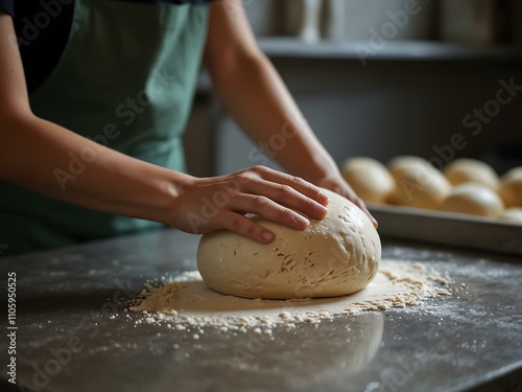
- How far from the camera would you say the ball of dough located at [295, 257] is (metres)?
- 1.356 metres
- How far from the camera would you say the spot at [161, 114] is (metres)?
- 1.697 metres
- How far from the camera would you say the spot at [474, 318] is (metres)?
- 1.286 metres
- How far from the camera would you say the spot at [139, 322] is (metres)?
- 1.269 metres
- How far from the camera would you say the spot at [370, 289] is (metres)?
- 1.418 metres
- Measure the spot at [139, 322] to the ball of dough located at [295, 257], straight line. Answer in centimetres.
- 20.3 centimetres
